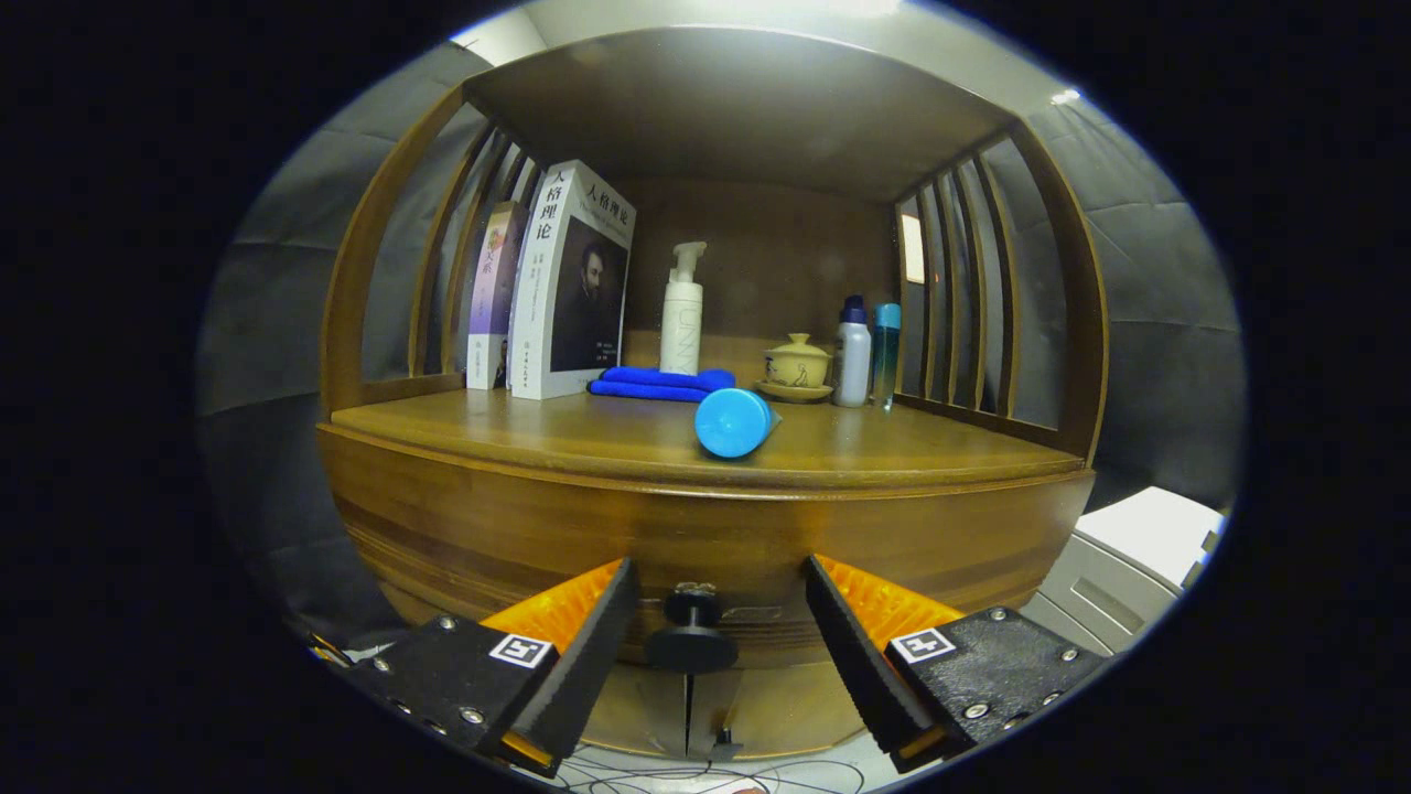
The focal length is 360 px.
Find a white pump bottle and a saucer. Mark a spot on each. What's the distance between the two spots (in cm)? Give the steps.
White pump bottle: at (684, 290), depth: about 37.4 cm
Saucer: at (790, 393), depth: about 36.9 cm
Difference in the image plane: about 17.2 cm
Depth difference = 37.4 - 36.9 = 0.5 cm
Straight-line distance = sqrt(difference in the image plane^2 + depth difference^2) = sqrt(17.2^2 + 0.5^2) = 17.2 cm
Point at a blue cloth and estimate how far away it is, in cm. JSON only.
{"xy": [629, 382], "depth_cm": 34.3}
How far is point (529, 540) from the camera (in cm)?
13.8
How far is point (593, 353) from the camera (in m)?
0.369
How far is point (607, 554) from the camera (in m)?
0.138
